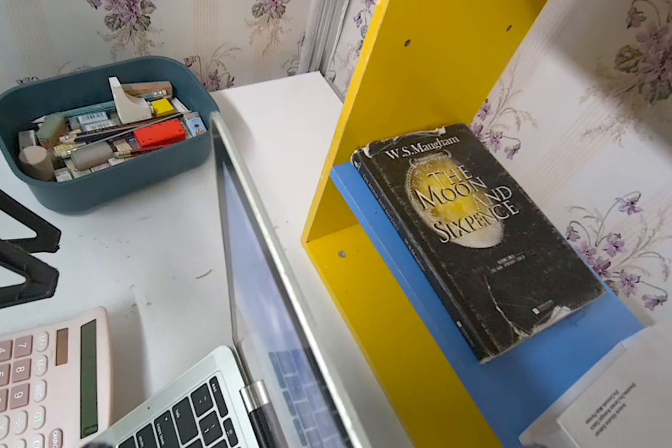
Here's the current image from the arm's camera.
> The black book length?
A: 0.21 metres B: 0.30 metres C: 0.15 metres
A
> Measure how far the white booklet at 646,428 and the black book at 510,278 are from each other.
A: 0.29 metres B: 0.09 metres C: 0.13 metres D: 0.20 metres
C
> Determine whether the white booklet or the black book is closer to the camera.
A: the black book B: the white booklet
B
